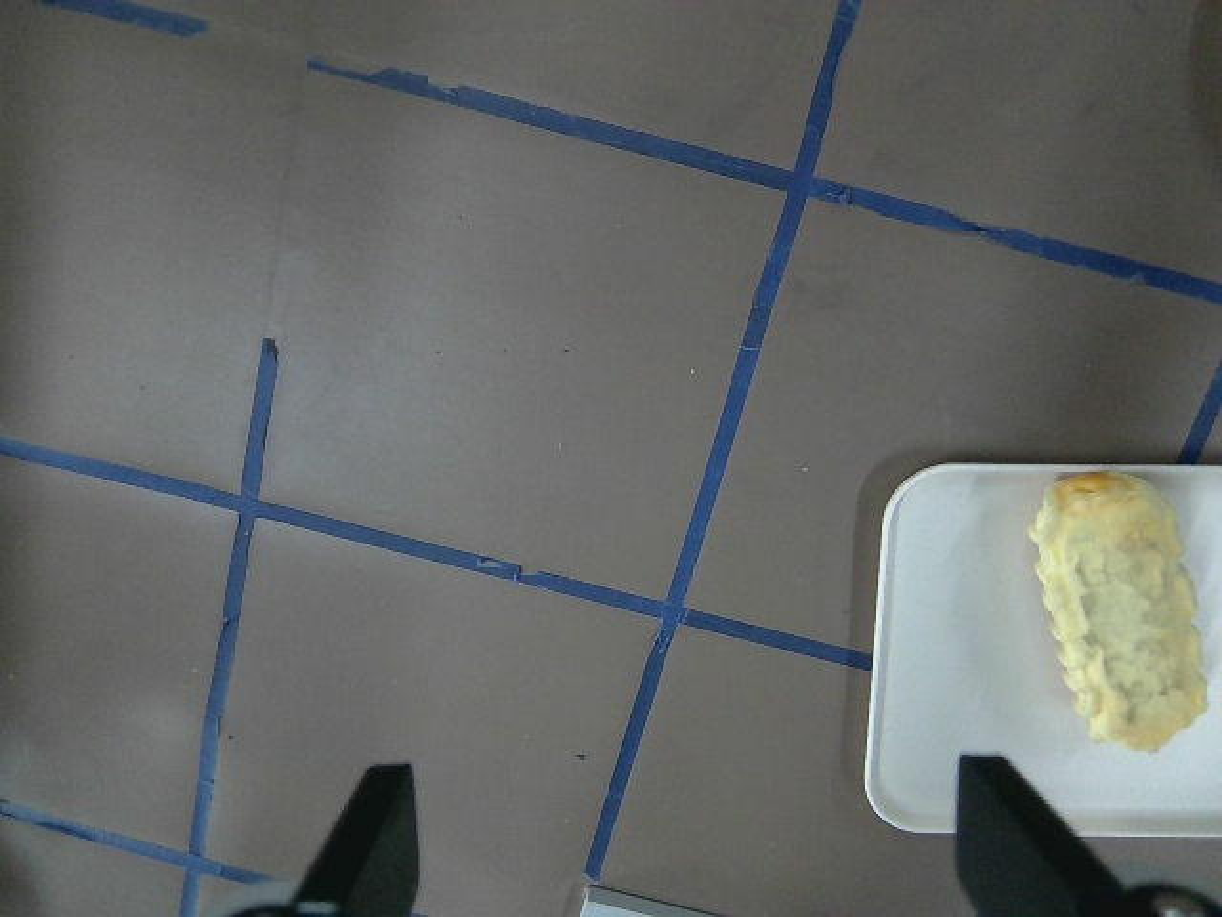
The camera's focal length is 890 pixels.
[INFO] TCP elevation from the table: 32.1 cm
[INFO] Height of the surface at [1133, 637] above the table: 4.2 cm
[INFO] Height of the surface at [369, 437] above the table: 0.0 cm
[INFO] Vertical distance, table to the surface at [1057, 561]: 3.5 cm
